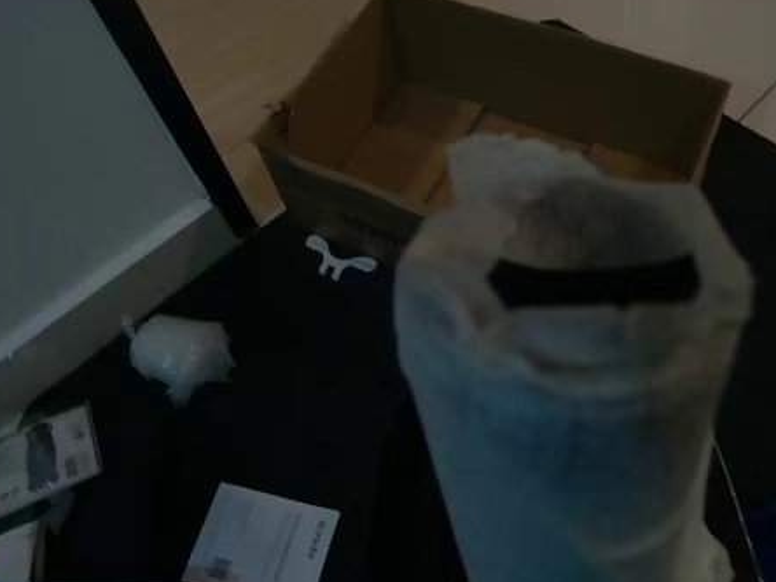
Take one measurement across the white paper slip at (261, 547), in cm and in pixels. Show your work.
Real size: about 12.4 cm
Endpoints: (201, 530), (322, 564)
Size in the image = sqrt((322 - 201)^2 + (564 - 530)^2) = 126 px
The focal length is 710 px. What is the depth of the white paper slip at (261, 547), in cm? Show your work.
Depth = focal length * real size / size in the image = 710 * 12.4 / 126 = 69.9 cm
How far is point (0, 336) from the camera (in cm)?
69.5
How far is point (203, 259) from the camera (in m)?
0.839
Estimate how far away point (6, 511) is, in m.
0.669
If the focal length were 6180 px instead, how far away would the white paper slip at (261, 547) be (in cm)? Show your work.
Depth = focal length * real size / size in the image = 6180 * 12.4 / 126 = 608.2 cm
